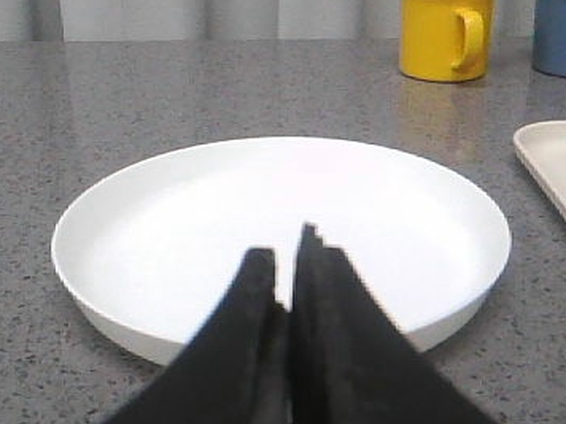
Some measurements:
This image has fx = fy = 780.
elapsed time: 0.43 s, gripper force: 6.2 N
Input: More than 1000 mm between the camera and pixel [267, 27]? Write 1 for yes and 0 for no.
Output: 0
Input: What's the range from the camera to pixel [307, 53]? Answer in a sentence.
Output: Pixel [307, 53] sits 670 mm from the camera.
Input: Does the white plate at [156, 240] or pixel [280, 397] sit farther from the camera? Answer in a sentence.
Output: Between the white plate at [156, 240] and pixel [280, 397], the more distant from the lens is the white plate at [156, 240].
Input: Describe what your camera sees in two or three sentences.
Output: An empty, shallow white dish sits on a speckled grey-brown countertop, with my dark gripper fingers blurred in front of it. A yellow mug and part of a dark blue object are at the back right, and a pale object is cut off by the right edge.
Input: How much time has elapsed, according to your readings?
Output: The elapsed time is 0.43 s.
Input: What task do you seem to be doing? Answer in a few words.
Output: Possibly reaching for the white dish
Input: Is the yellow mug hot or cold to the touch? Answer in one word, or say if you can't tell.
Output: Unknown
